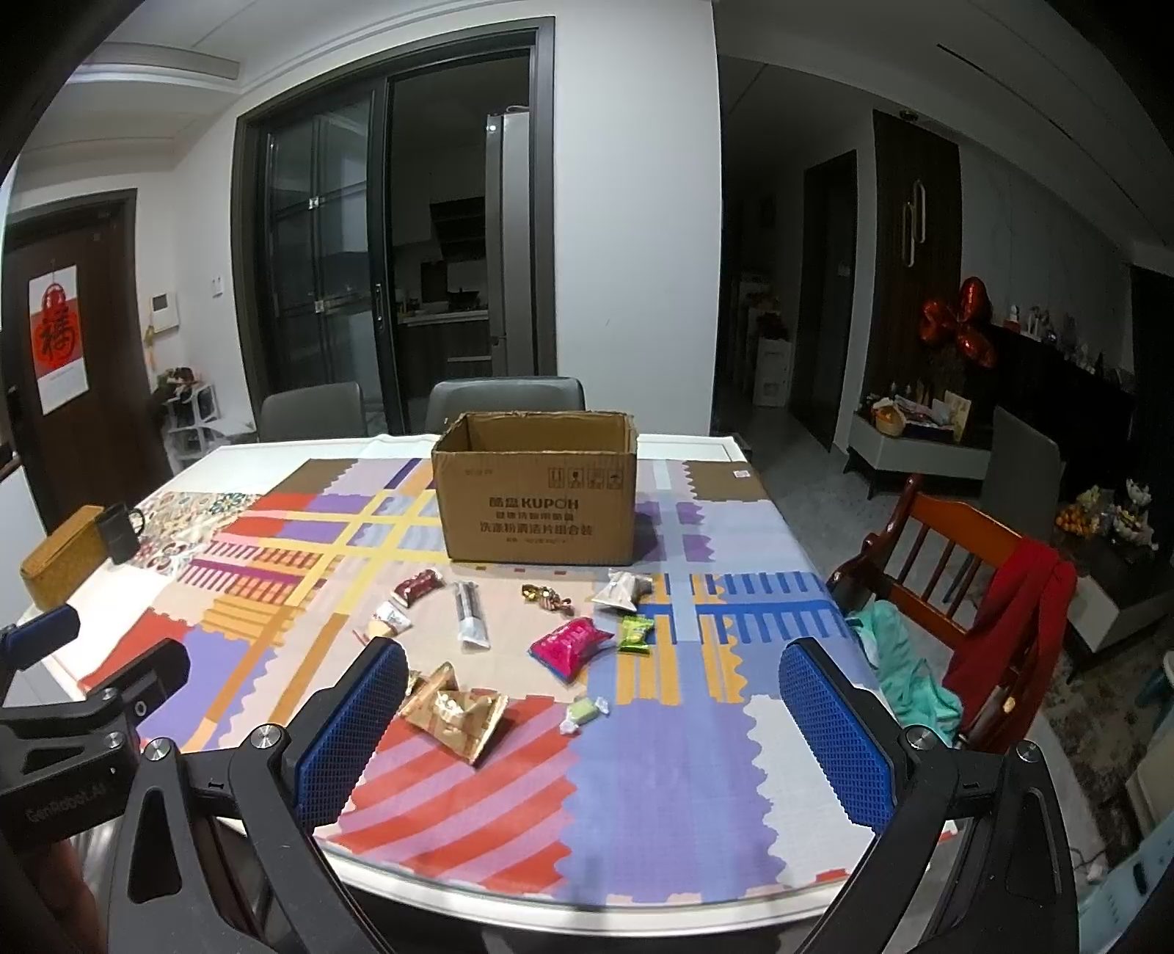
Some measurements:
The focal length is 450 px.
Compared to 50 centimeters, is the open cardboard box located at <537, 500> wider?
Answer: no
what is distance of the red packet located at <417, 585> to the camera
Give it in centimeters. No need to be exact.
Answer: about 50 centimeters
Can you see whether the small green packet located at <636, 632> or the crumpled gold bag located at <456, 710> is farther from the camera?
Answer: the small green packet
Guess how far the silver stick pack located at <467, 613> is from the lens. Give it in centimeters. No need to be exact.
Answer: about 46 centimeters
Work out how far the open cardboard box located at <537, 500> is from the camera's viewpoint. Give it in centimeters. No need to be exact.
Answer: about 51 centimeters
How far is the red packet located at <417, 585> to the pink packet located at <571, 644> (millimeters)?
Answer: about 209 millimeters
